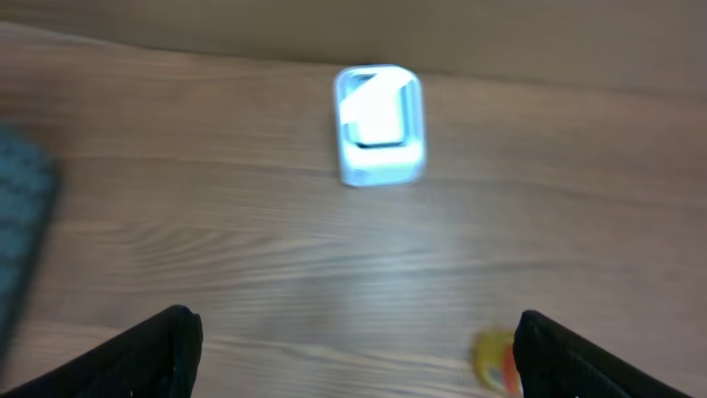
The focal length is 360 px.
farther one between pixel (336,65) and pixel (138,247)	pixel (336,65)
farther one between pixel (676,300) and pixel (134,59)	pixel (134,59)
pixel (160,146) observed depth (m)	0.468
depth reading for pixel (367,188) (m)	0.460
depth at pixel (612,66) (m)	0.473
